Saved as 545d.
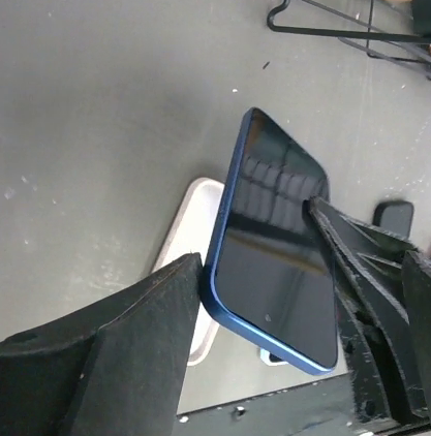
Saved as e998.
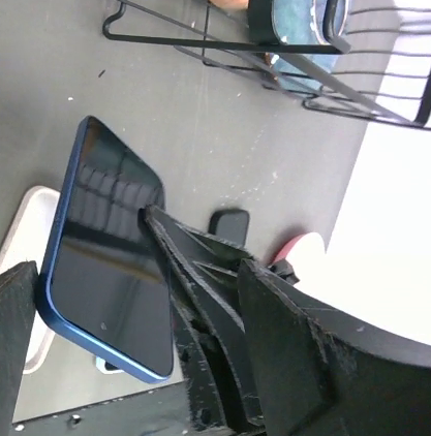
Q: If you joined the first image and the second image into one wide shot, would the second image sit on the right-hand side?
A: yes
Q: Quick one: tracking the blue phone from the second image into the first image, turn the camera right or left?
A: right
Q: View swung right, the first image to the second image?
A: yes
